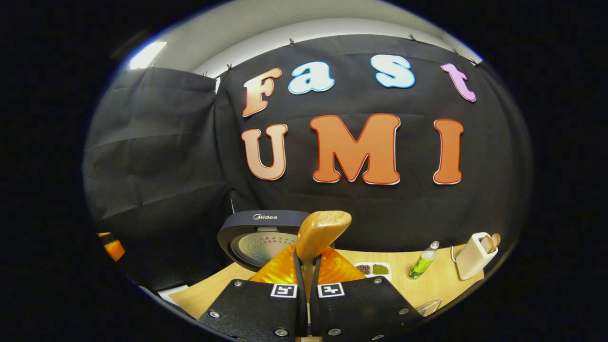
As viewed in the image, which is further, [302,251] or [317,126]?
[317,126]

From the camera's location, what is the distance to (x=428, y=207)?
0.47 metres

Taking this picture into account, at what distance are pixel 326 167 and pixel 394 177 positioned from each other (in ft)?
0.93

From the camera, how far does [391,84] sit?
444 mm

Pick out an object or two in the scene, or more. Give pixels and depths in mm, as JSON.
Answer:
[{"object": "wooden spoon", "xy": [322, 230], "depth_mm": 97}]

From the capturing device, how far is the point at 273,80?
0.66 metres

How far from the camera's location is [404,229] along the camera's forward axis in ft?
1.71

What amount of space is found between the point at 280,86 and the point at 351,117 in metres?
0.42

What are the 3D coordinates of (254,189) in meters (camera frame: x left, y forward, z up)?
(0.304, 0.879, -0.106)

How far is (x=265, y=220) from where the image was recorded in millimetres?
199

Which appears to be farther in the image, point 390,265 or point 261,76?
point 261,76

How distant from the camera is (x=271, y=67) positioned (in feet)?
2.16

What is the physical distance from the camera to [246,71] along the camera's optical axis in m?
0.73

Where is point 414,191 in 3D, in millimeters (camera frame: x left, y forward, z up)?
(-440, 488, -77)

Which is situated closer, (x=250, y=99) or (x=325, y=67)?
(x=325, y=67)

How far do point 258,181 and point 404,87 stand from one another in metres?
0.92

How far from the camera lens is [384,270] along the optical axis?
0.41 meters

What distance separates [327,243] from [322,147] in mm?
534
